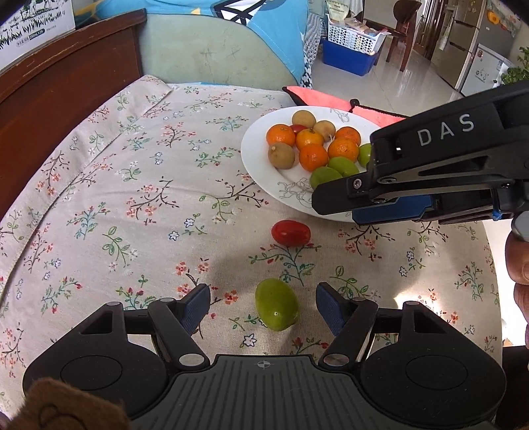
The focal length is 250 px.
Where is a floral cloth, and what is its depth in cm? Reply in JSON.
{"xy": [145, 205], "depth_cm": 21.9}
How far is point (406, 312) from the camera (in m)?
0.082
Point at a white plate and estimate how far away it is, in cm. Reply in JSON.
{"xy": [289, 185], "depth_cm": 23.1}
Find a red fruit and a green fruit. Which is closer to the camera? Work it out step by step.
Red fruit: at (287, 232), depth ≈ 19.1 cm
Green fruit: at (276, 300), depth ≈ 15.0 cm
Depths: 15.0 < 19.1
Closer: green fruit
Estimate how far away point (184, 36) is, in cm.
32.9
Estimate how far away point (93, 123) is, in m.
0.265
